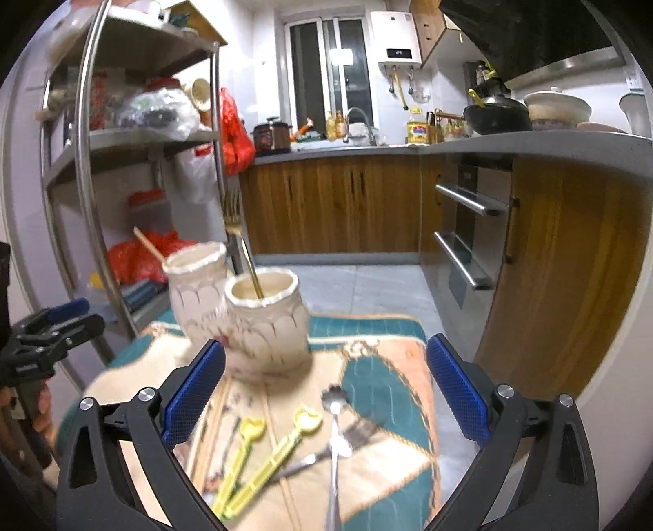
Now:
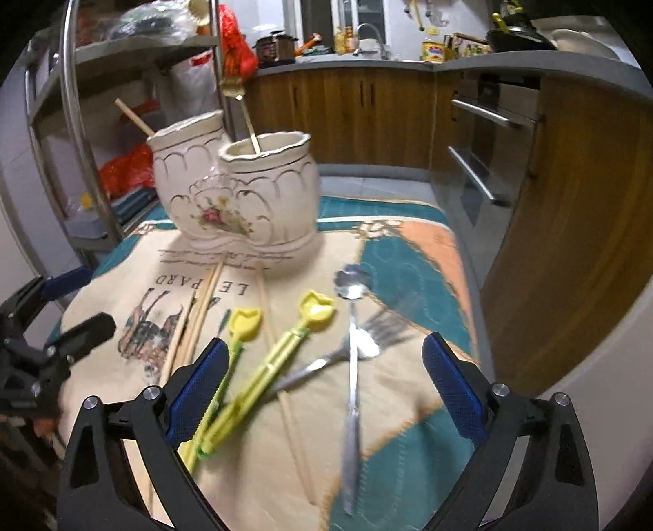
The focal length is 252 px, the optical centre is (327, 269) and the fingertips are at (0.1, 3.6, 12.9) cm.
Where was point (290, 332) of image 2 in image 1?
[288, 437]
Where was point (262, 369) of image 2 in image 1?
[268, 463]
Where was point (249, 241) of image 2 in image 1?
[253, 362]
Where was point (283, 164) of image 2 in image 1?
[278, 310]
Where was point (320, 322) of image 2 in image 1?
[310, 431]
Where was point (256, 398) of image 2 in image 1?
[263, 483]
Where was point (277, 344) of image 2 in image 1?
[278, 445]
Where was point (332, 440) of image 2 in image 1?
[318, 510]
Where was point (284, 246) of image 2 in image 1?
[281, 367]
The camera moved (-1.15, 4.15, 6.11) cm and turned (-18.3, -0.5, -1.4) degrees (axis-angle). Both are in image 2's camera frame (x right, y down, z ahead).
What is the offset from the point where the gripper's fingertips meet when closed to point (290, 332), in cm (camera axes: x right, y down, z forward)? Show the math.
Same point in image 1: (288, 437)
Lens distortion: too large to triangulate
Depth by eye: about 15.7 cm
Right of the camera = (x - centre x) * depth / focal length = (290 - 327) * 15.7 / 252 = -2.3 cm
Down from the camera = (y - centre y) * depth / focal length = (332 - 269) * 15.7 / 252 = 3.9 cm
Offset = (right, down, depth) - fingertips = (-2.3, 3.9, 15.7) - (0.1, 3.6, 12.9) = (-2.4, 0.3, 2.8) cm
Between the fingers? no
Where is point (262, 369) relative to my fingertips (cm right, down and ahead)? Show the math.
Same point in image 1: (268, 463)
Lens distortion: too large to triangulate
Depth by eye: about 13.5 cm
Right of the camera: about -3.8 cm
Down from the camera: about 5.8 cm
Offset = (right, down, depth) - fingertips = (-3.8, 5.8, 13.5) - (0.1, 3.6, 12.9) = (-3.9, 2.2, 0.6) cm
Between the fingers? no
